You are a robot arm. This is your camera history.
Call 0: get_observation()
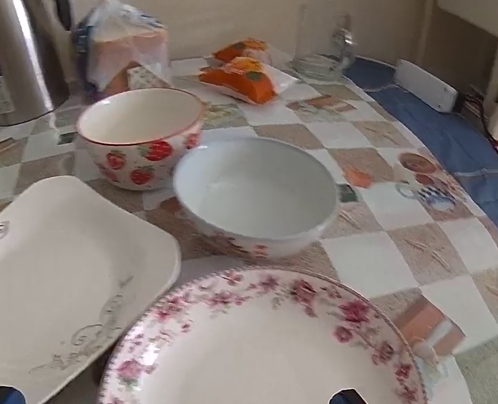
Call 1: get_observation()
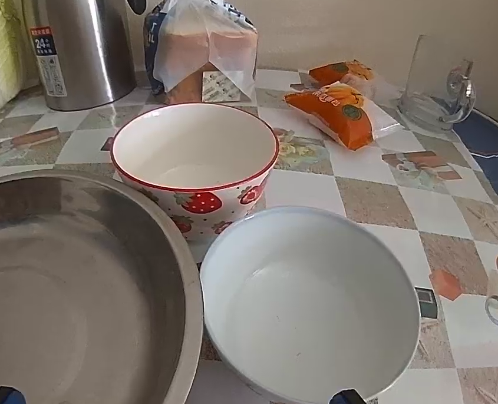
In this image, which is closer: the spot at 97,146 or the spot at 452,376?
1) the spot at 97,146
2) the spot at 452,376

2

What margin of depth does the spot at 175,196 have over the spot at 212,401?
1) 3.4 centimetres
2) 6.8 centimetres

1

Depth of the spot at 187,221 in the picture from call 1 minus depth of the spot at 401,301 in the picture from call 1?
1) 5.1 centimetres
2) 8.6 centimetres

1

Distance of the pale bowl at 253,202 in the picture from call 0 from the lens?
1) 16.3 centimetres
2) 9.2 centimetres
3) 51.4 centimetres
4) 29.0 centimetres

4

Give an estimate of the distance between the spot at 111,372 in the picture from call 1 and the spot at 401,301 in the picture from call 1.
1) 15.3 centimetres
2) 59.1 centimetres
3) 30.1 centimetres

1

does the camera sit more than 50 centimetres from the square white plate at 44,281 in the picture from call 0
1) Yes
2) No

2

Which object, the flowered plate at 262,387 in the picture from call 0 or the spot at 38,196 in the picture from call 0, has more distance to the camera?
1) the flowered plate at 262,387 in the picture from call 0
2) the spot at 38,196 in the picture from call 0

2

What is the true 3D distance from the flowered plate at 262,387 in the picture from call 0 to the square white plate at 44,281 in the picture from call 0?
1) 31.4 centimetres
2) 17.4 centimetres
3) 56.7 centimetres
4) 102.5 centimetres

2

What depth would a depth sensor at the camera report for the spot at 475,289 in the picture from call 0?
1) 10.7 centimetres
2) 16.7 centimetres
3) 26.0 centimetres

3

